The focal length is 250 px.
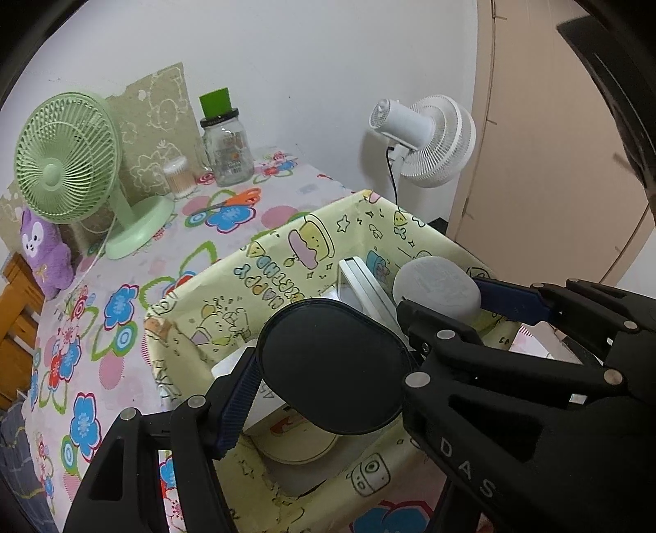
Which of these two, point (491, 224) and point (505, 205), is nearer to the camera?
point (505, 205)

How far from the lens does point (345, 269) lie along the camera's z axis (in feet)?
0.660

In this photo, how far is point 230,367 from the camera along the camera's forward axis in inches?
6.39

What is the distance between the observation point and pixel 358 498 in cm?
7.0

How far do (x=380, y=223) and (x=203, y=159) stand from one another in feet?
1.585

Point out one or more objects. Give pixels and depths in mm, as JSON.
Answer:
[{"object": "yellow cartoon-print box", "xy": [263, 271], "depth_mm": 172}, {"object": "pale round disc", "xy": [295, 447], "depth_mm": 150}, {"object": "black oval case", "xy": [332, 365], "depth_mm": 105}, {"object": "white flat box", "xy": [363, 287], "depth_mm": 189}]

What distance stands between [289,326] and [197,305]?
0.253 ft

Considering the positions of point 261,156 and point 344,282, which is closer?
point 344,282

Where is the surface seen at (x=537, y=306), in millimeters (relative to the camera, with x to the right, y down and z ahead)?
(100, 10, 92)

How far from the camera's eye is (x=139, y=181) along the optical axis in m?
0.398

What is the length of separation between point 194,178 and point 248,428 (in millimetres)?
515

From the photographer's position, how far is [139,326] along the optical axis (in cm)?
24.0

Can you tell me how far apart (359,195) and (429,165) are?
487mm

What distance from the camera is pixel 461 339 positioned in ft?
0.273

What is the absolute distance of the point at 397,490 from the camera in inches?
2.96

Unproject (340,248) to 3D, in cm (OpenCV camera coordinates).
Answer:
(0.8, -3.1, 20.6)

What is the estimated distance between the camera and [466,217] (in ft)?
3.674

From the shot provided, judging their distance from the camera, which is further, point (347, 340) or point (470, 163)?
point (470, 163)
